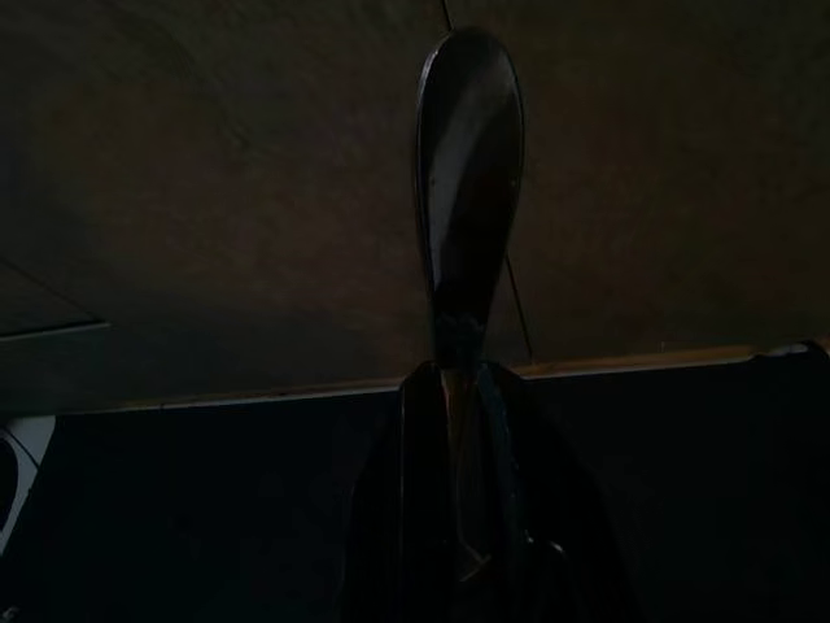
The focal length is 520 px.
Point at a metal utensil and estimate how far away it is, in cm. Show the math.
Location: (463, 221)
Edge pixels: (460, 368), (474, 28)
Size in pixels = √((474 − 460)² + (368 − 28)²) = 340 px
True size ≈ 6.5 cm
Depth = focal length × true size / size in pixels = 520 × 6.5 / 340 = 9.9 cm
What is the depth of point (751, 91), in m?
0.334
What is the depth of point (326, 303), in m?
0.584
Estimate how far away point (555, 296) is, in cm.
55.4
